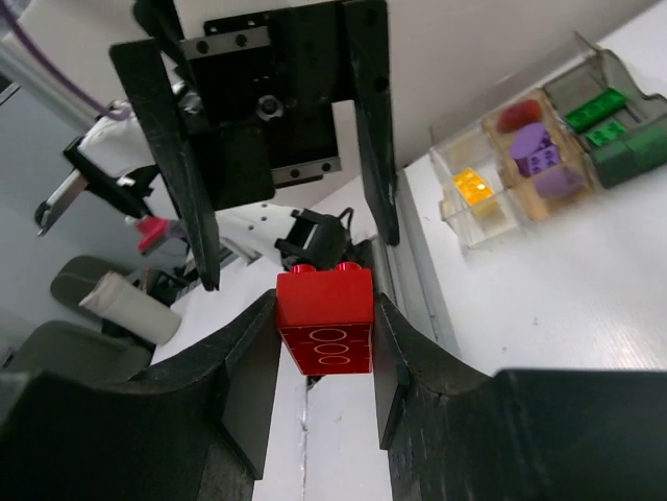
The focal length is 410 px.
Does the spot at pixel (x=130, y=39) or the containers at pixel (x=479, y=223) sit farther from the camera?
The spot at pixel (x=130, y=39).
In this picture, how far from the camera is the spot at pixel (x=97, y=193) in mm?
The spot at pixel (x=97, y=193) sits about 514 millimetres away.
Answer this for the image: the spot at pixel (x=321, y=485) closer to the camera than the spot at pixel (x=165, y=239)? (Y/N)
Y.
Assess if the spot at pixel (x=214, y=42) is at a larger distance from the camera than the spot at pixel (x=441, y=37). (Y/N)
N.
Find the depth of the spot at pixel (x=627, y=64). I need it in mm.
That's 537 millimetres.
